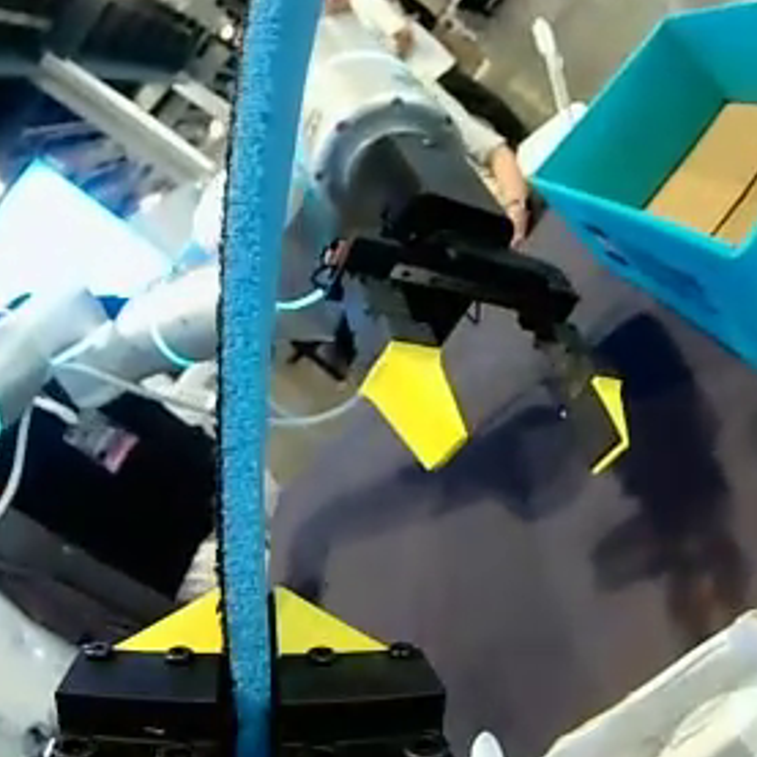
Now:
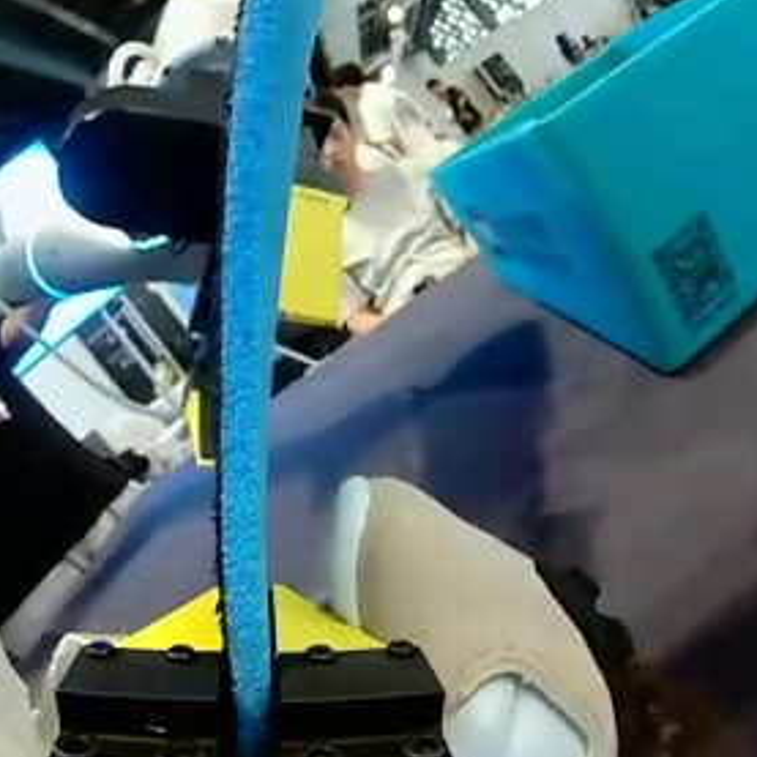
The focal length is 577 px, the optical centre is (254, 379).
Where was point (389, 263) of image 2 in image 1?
hidden
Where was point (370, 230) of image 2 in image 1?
hidden
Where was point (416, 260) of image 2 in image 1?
hidden
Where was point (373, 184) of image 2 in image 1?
hidden
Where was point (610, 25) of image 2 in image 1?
out of view
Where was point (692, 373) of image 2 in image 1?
out of view
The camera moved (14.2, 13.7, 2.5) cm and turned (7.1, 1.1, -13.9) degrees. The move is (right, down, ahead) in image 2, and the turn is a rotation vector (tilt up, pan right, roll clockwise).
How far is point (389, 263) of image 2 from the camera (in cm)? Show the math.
Same point in image 1: hidden, so can't triangulate
Estimated depth ≈ 149.4 cm
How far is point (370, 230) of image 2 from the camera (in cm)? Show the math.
Same point in image 1: hidden, so can't triangulate
Estimated depth ≈ 153.9 cm
